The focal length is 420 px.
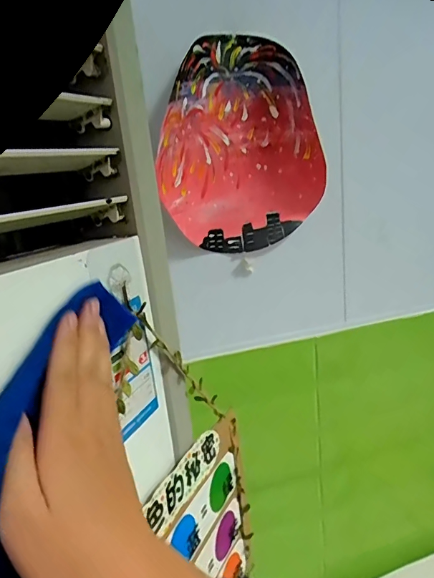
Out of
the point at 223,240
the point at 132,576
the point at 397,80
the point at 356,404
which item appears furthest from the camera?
the point at 356,404

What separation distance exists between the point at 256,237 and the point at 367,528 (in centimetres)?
88.9

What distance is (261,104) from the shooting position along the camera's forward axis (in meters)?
0.632

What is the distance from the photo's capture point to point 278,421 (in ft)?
2.601

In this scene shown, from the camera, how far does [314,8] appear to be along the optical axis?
26.74 inches

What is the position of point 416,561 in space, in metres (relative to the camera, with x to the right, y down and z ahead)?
(0.493, 0.675, 1.033)

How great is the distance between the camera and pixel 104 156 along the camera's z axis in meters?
0.330

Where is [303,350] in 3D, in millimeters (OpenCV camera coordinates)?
(156, 111, 758)

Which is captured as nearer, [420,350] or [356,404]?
[420,350]

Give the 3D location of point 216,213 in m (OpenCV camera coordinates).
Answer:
(-0.001, -0.120, 0.664)

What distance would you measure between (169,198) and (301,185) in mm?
219

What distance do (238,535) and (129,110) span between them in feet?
1.642

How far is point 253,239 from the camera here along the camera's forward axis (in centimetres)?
68.8

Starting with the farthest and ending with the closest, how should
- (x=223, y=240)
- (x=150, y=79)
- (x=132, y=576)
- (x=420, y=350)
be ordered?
(x=420, y=350)
(x=150, y=79)
(x=223, y=240)
(x=132, y=576)

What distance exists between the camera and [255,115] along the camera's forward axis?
2.086 ft

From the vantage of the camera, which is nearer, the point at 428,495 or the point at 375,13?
the point at 375,13

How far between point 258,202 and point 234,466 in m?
0.398

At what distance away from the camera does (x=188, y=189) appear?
61.9cm

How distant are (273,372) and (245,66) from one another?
1.666 ft

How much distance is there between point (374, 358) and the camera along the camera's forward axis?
3.361 ft

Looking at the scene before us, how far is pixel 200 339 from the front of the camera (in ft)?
2.455

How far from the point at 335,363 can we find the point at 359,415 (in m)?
0.169

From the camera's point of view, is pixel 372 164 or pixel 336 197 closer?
pixel 372 164
